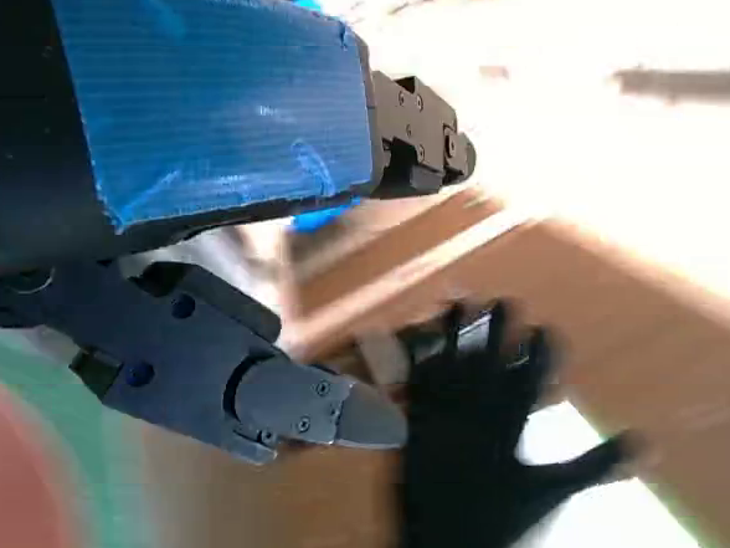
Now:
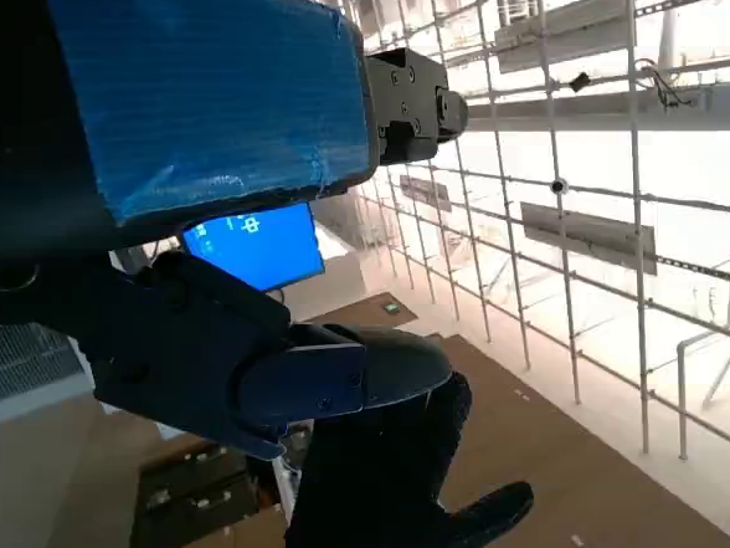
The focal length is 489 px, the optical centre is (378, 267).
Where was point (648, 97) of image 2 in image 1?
out of view
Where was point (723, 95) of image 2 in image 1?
out of view
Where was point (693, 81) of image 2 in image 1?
out of view
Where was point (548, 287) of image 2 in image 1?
[645, 148]
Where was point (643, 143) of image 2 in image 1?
out of view
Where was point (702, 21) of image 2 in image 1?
out of view
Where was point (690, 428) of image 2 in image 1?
out of view
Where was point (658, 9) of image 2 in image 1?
out of view
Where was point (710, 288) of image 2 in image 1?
out of view
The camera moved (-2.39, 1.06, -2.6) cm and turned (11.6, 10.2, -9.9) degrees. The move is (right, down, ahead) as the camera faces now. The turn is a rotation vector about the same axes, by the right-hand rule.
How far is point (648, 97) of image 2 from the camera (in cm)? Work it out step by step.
In image 1: out of view, so can't triangulate
Depth by eye ≈ 208.7 cm
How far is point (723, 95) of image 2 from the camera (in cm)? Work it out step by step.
In image 1: out of view, so can't triangulate
Depth by eye ≈ 179.4 cm
